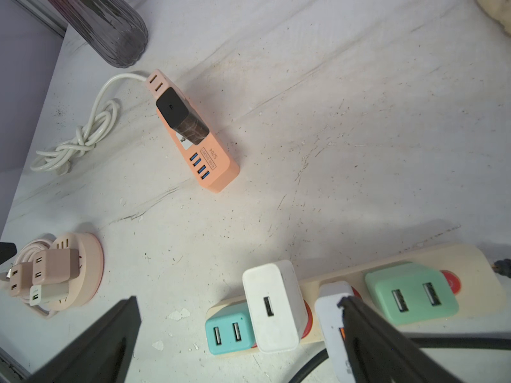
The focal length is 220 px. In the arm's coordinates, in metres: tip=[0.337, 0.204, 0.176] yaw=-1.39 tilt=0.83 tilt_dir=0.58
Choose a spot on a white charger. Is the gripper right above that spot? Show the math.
White charger: at (334, 290)
Spot straight below the gripper: (276, 287)
Offset right in the image ≈ 0.040 m
Offset up in the image ≈ -0.002 m
Image right, in the arm's axes = (cos(yaw), sin(yaw)) = (cos(-1.39), sin(-1.39)) = (0.180, -0.984)
Image up, in the arm's axes = (-sin(yaw), cos(yaw)) = (0.984, 0.180)
Move = offset right · image right + offset up · image up = 0.040 · (0.180, -0.984) + (-0.002) · (0.984, 0.180) = (0.005, -0.040) m
New position = tip + move = (0.337, 0.204) + (0.005, -0.040) = (0.342, 0.164) m
Distance to move = √(0.005² + (-0.040)²) = 0.040 m
Lined up (within 0.02 m)? 0.040 ≥ 0.02, so no
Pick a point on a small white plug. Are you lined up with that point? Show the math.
Small white plug: at (43, 293)
Spot straight below the gripper: (276, 287)
Offset right in the image ≈ -0.336 m
Offset up in the image ≈ -0.031 m
Image right, in the arm's axes = (cos(yaw), sin(yaw)) = (cos(-1.39), sin(-1.39)) = (0.180, -0.984)
Image up, in the arm's axes = (-sin(yaw), cos(yaw)) = (0.984, 0.180)
Move = offset right · image right + offset up · image up = -0.336 · (0.180, -0.984) + (-0.031) · (0.984, 0.180) = (-0.091, 0.325) m
New position = tip + move = (0.337, 0.204) + (-0.091, 0.325) = (0.246, 0.529) m
Distance to move = √((-0.091)² + 0.325²) = 0.337 m
Lined up (within 0.02 m)? 0.337 ≥ 0.02, so no
